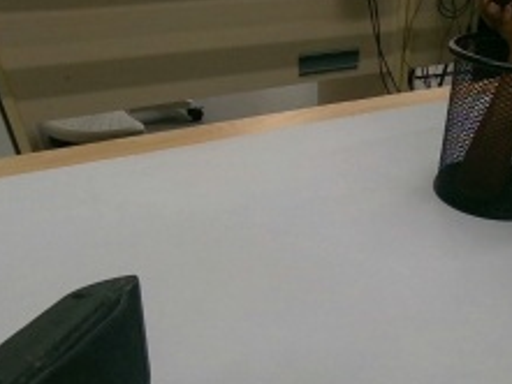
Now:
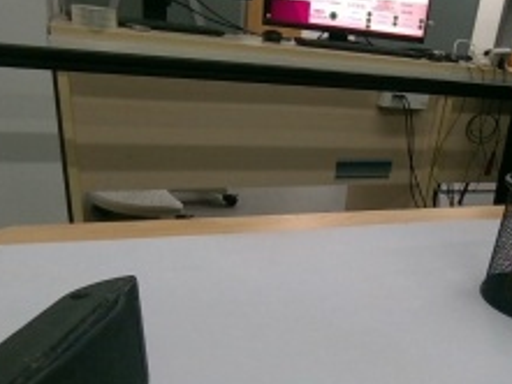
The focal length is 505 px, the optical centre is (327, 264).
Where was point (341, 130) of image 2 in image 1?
[298, 19]
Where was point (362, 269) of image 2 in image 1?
[296, 177]
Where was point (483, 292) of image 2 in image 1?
[436, 188]
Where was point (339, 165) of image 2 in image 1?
[302, 60]
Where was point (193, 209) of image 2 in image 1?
[154, 128]
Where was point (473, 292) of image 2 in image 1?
[428, 188]
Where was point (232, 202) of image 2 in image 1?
[198, 116]
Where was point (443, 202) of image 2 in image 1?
[419, 88]
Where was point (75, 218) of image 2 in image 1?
[23, 154]
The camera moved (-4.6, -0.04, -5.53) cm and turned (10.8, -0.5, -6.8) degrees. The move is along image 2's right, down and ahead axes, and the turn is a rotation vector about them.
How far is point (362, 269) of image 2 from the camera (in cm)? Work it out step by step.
In image 1: (296, 177)
Lens distortion: small
Corrected for the turn = (296, 177) rotated by (-10.8, 0.5, 6.8) degrees = (306, 270)
Parallax in x = 306 − 362 = -56 px
Pixels from centre = 306 − 327 = -21 px
Depth = (focal length × move right − pixels from centre × move ahead) ÷ parallax = (505 × (-4.6) − (-21) × (-5.53)) ÷ (-56) = (-2323 − 116.13) ÷ (-56) = -2439.13 ÷ (-56) = 43.6 cm
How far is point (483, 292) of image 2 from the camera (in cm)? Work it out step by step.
In image 1: (436, 188)
Lens distortion: small
Corrected for the turn = (436, 188) rotated by (-10.8, 0.5, 6.8) degrees = (442, 297)
Parallax in x = 442 − 483 = -41 px
Pixels from centre = 442 − 327 = 115 px
Depth = (focal length × move right − pixels from centre × move ahead) ÷ parallax = (505 × (-4.6) − 115 × (-5.53)) ÷ (-41) = (-2323 − (-635.95)) ÷ (-41) = -1687.05 ÷ (-41) = 41.1 cm
